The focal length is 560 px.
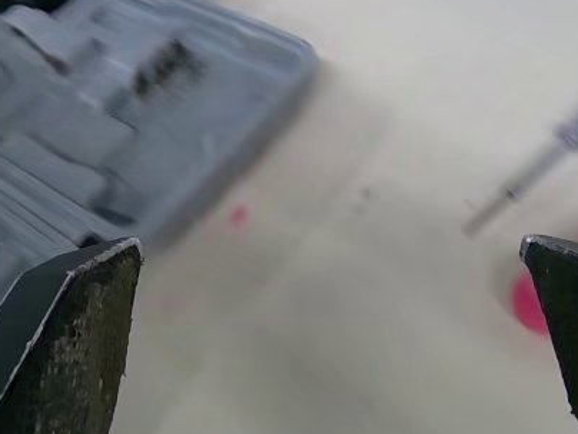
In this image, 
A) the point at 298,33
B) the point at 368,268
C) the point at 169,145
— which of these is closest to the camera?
the point at 368,268

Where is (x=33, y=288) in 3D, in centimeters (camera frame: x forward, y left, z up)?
(6.9, 3.2, -0.9)

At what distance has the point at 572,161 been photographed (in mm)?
215

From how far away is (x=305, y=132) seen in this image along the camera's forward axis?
232mm

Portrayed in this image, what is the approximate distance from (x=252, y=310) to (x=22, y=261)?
8.4 centimetres

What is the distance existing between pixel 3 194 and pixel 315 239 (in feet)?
0.390

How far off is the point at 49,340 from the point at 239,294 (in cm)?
12.7

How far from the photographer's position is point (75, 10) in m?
0.281

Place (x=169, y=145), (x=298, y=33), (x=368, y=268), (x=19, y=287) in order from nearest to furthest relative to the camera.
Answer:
1. (x=19, y=287)
2. (x=368, y=268)
3. (x=169, y=145)
4. (x=298, y=33)

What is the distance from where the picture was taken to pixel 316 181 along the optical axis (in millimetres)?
217

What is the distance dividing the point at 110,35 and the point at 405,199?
0.161m

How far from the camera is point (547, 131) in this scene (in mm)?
224

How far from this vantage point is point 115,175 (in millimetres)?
218

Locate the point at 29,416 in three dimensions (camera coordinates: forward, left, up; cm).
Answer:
(5.9, 2.8, -2.2)

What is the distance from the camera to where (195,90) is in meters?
0.244

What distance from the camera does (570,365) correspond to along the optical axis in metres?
0.087

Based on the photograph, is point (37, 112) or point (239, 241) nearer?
point (239, 241)

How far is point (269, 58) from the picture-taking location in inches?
9.72

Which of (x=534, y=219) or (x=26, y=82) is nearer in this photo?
(x=534, y=219)

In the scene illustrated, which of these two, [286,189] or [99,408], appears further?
[286,189]

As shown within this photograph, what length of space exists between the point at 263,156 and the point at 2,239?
10.3 centimetres

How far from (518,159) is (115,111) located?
167 mm

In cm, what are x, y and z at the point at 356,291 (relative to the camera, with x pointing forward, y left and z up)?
(19.0, -2.3, -2.5)
